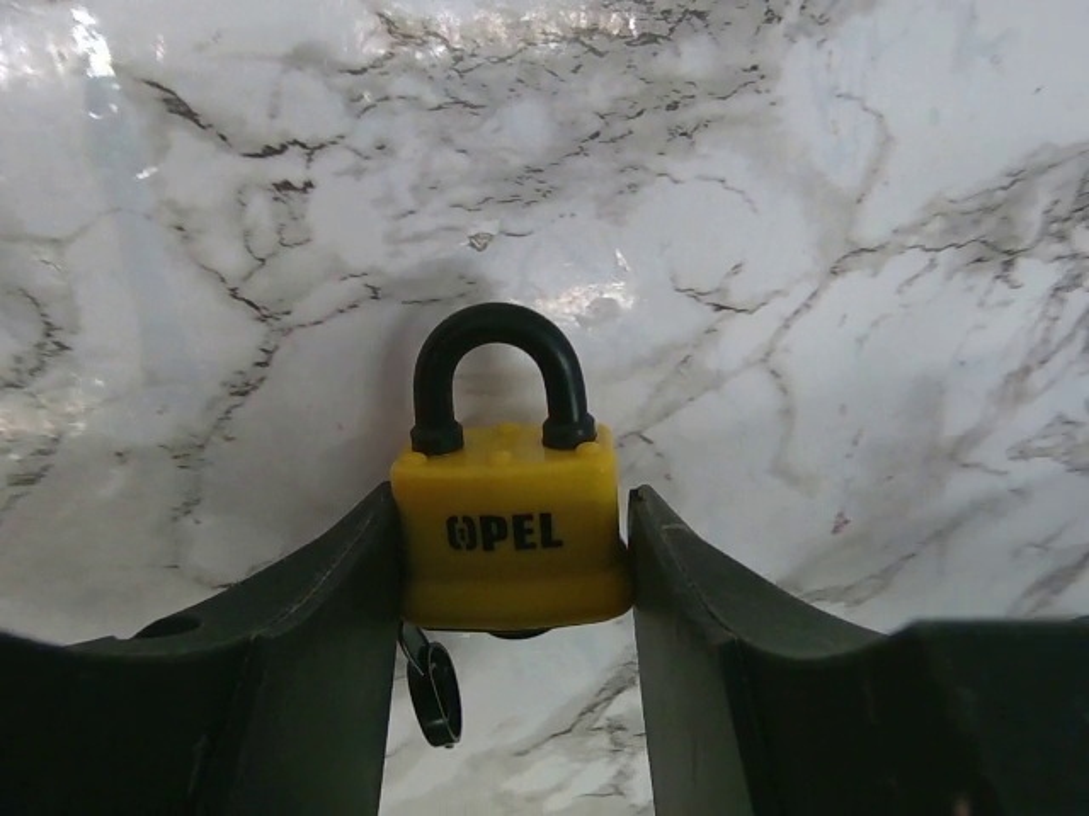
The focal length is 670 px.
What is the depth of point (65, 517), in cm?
12.7
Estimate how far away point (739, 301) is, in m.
0.170
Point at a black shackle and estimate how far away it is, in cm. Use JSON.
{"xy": [507, 323], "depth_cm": 12.3}
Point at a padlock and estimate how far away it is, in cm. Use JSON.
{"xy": [507, 505], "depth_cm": 12.4}
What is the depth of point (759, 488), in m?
0.199
